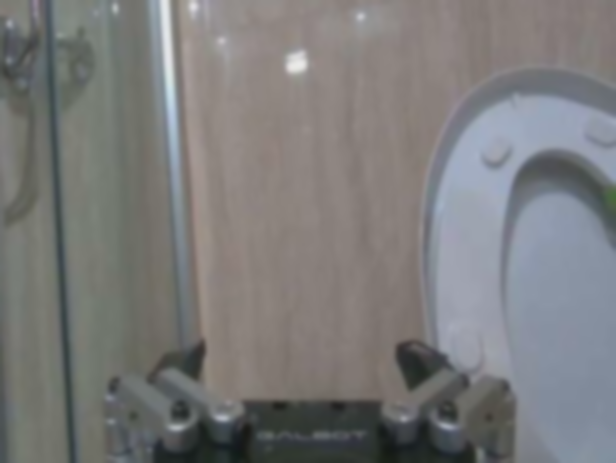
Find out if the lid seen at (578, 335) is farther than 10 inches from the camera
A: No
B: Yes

B

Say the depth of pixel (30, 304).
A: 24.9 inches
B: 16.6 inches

B

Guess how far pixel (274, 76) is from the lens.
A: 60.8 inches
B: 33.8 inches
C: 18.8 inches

B

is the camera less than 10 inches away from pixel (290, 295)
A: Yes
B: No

B

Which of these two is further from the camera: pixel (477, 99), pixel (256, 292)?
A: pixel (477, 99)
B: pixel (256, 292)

B

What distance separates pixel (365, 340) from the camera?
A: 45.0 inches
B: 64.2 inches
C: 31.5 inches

C

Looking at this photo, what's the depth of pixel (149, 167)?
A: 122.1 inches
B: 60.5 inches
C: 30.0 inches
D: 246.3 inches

C

